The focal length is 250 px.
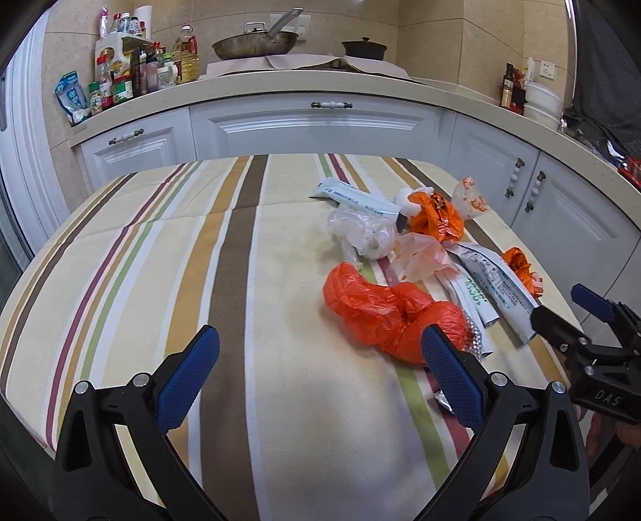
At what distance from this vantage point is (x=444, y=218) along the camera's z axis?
219 mm

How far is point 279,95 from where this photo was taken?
544 millimetres

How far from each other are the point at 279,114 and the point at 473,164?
23.46 inches

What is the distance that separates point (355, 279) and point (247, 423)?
0.110 metres

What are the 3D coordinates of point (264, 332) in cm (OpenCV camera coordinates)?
(-3.9, 5.1, 16.3)

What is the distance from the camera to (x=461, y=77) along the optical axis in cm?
64.1

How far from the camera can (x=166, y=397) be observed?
6.1cm

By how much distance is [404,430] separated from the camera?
11.2 cm

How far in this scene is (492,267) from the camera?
18.0 centimetres

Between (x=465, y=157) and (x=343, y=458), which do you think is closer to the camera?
(x=343, y=458)

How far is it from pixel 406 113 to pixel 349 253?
69.1 cm

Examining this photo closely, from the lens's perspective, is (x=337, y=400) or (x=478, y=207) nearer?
(x=337, y=400)

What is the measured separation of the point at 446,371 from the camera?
8.4 cm

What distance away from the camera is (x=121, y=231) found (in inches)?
9.72

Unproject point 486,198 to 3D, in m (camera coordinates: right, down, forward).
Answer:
(0.495, -0.181, 0.605)

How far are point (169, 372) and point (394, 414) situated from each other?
4.77 inches

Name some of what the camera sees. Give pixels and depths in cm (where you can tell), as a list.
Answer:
- striped tablecloth (168,257): 21.6 cm
- red plastic bag (385,313): 13.5 cm
- counter (281,84): 51.3 cm
- clear bag (361,233)

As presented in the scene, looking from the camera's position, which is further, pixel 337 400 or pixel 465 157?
pixel 465 157
